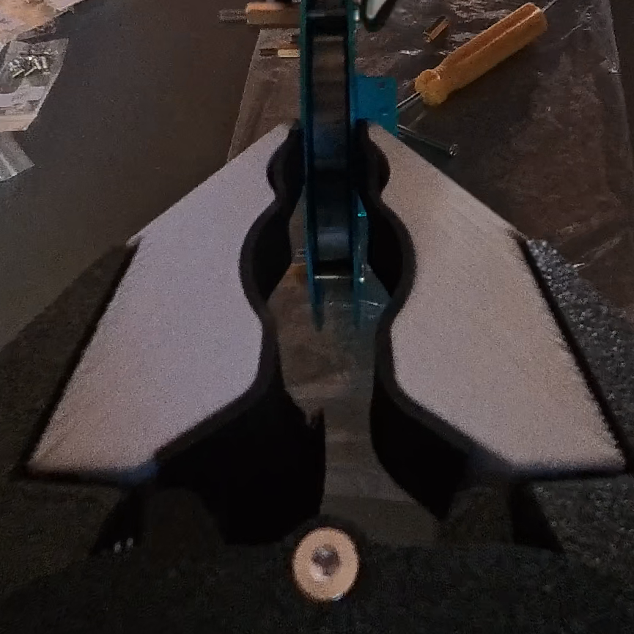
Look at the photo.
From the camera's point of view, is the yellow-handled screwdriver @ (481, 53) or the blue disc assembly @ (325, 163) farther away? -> The yellow-handled screwdriver.
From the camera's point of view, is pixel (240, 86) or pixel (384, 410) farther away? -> Pixel (240, 86).
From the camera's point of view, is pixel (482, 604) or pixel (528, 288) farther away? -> Pixel (528, 288).
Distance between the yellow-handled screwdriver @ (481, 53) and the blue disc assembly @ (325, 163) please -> About 149 millimetres.
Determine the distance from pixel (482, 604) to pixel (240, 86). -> About 269 millimetres.
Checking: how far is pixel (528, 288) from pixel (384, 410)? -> About 28 millimetres.
